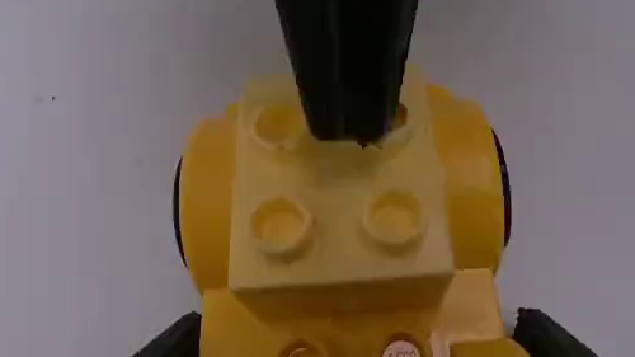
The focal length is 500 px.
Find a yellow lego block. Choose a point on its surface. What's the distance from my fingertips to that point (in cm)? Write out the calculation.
Where the fingertips would meet: pixel (365, 339), depth: about 9.5 cm
Yellow lego block: pixel (335, 217), depth: about 7.3 cm
Ahead = object depth - fingertip depth = 7.3 - 9.5 = -2.2 cm
Right of the fingertips: about -0.4 cm
Down from the fingertips: about -2.6 cm
Distance = sqrt(ahead^2 + right^2 + down^2) = sqrt((-2.2)^2 + (-0.4)^2 + (-2.6)^2) = 3.4 cm
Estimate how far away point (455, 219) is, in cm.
8.4
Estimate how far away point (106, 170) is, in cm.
12.1
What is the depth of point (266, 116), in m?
0.080
